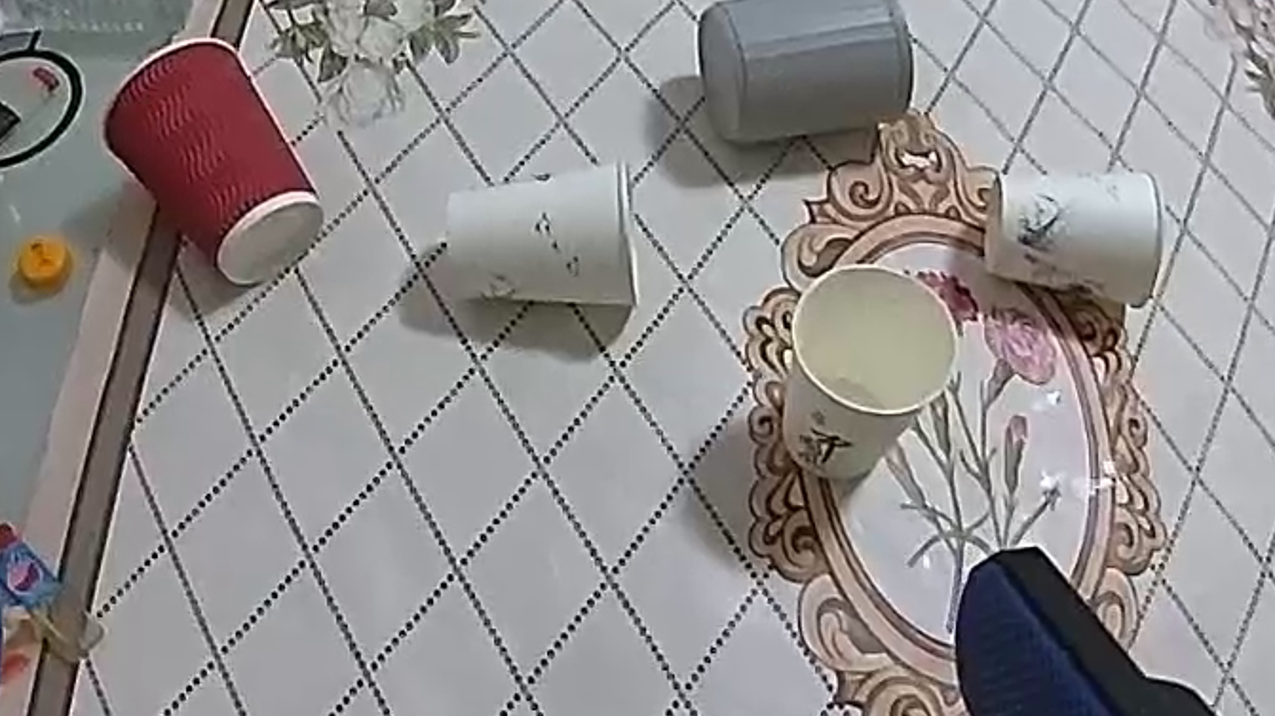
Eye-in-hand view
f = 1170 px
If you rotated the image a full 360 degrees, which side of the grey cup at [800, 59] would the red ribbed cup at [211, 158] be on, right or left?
Left.
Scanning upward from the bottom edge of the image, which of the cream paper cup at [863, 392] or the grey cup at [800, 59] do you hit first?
The cream paper cup.
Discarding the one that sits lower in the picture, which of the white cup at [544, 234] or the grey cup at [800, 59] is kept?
The grey cup.
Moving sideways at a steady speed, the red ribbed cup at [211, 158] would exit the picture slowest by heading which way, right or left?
Right.
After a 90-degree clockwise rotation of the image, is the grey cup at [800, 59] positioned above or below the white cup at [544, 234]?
Below.
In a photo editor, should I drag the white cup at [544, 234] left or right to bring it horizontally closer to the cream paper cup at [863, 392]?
Right.
